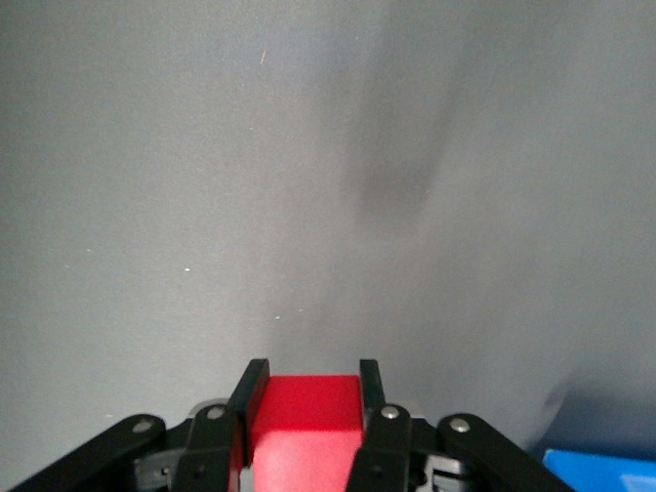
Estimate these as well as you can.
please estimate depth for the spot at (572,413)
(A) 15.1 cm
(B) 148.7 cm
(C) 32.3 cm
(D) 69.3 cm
(C)
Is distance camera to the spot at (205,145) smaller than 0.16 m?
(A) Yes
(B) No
(B)
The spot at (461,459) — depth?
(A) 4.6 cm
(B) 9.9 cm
(B)
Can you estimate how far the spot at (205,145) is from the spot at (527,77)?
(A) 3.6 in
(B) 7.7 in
(B)
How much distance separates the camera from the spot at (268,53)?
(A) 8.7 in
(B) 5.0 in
(A)
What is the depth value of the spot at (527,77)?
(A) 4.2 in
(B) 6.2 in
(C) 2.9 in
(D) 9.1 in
(D)
